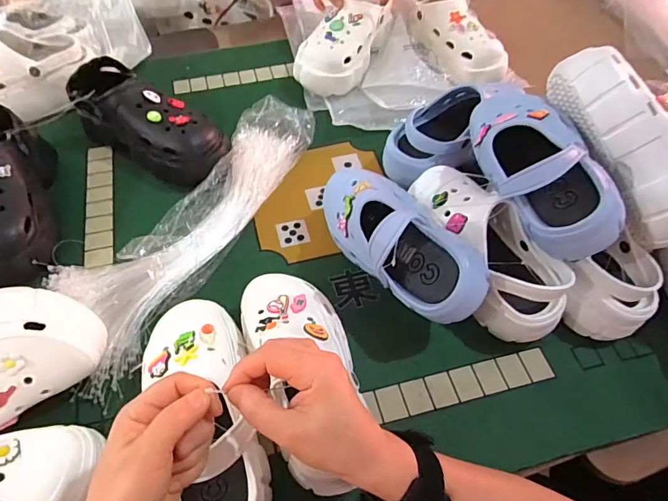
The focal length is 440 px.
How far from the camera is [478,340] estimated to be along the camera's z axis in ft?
1.796

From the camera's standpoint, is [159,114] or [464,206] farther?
[159,114]

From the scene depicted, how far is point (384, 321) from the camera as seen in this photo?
0.539m

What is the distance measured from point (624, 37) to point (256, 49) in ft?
2.484

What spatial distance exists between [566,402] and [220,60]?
843 mm

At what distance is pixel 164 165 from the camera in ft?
2.181

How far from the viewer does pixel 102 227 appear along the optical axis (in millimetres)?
648

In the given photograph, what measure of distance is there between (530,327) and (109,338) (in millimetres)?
489

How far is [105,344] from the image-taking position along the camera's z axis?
0.499 metres

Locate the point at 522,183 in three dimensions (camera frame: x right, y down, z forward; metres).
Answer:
(0.207, -0.071, 0.487)

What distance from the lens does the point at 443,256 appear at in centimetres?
47.8

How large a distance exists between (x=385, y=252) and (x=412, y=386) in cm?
18.3

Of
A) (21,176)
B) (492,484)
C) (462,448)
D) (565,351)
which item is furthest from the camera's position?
(21,176)

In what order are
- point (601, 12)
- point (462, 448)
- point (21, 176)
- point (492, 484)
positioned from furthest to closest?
point (601, 12), point (21, 176), point (462, 448), point (492, 484)

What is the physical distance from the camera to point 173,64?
2.828 feet

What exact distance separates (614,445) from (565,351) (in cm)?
11.7

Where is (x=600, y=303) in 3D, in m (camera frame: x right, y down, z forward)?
(0.311, 0.064, 0.507)

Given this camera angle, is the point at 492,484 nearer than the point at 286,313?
Yes

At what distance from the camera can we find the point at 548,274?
1.709ft

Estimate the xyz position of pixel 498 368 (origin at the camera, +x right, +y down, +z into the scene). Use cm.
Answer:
(20.1, 14.5, 52.3)

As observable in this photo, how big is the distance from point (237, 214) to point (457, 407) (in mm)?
387

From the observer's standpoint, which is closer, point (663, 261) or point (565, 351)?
point (565, 351)

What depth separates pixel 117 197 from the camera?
0.678 meters
